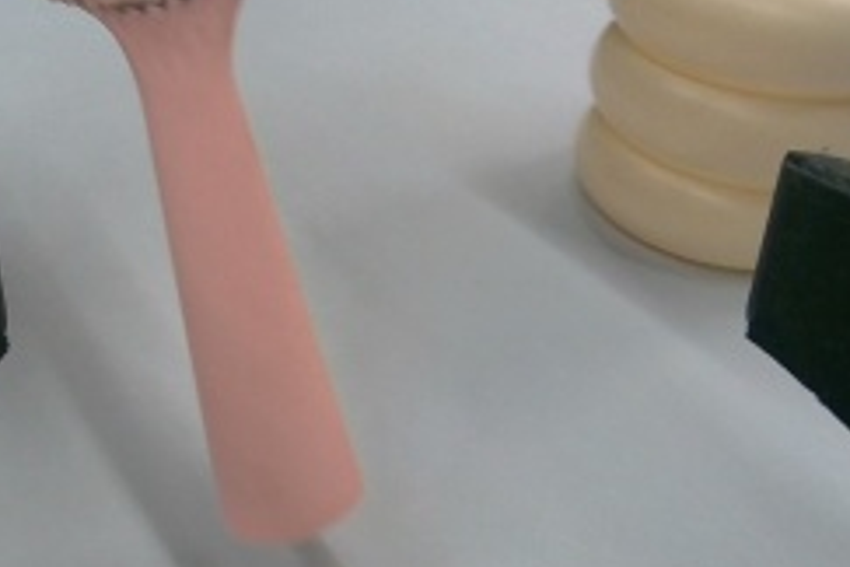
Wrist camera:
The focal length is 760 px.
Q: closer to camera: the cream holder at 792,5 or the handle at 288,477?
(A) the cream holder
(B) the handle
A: (B) the handle
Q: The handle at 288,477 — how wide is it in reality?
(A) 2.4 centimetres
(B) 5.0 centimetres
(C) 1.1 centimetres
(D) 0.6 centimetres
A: (A) 2.4 centimetres
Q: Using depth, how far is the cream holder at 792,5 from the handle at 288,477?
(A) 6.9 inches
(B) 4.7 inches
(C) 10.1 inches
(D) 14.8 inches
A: (A) 6.9 inches
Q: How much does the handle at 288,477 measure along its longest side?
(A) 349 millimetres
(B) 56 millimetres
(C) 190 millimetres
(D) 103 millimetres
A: (D) 103 millimetres
